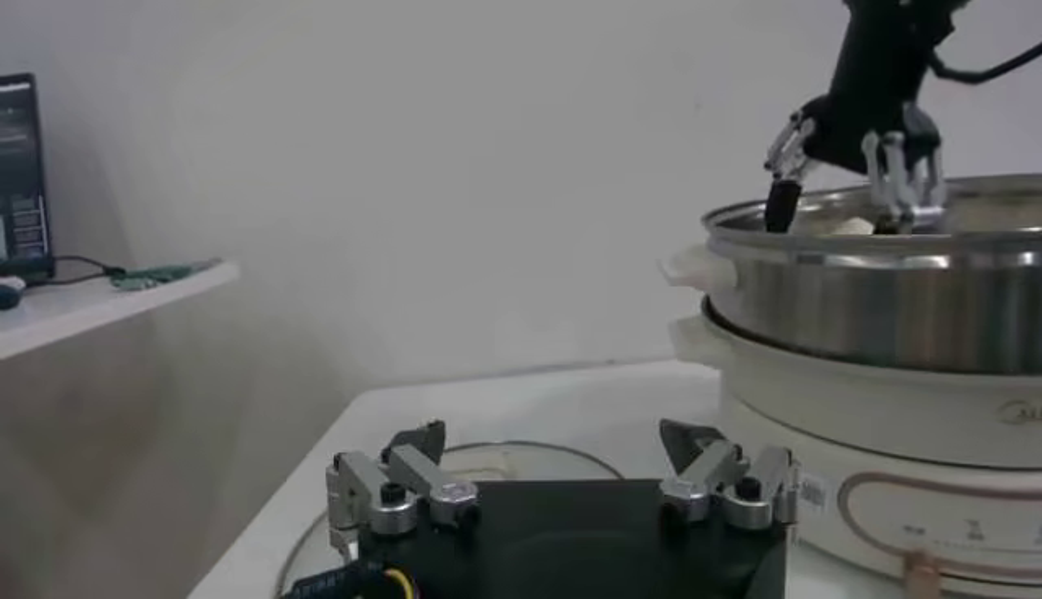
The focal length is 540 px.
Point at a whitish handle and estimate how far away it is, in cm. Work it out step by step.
Position in the image: (700, 349)
Edge pixels: (682, 360), (710, 331)
Size in the image = sqrt((710 - 682)**2 + (360 - 331)**2) = 40 px
Actual size ~ 3.1 cm
Distance = focal length * actual size / size in the image = 540 * 3.1 / 40 = 41.9 cm
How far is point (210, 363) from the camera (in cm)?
77.6
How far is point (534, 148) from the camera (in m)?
0.677
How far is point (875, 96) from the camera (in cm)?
33.2
